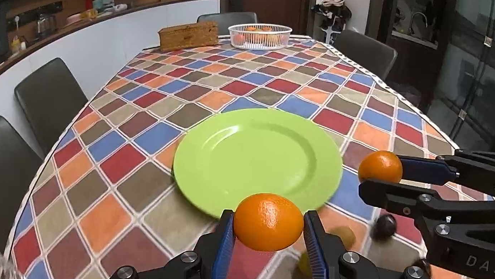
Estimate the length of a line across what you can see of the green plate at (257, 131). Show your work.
True size ≈ 21.8 cm
Opposite edges: (172, 166), (341, 157)
Size in pixels = √((341 − 172)² + (166 − 157)²) = 169 px
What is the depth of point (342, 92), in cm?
49.4
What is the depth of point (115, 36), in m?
1.229
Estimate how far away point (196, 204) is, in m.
0.217
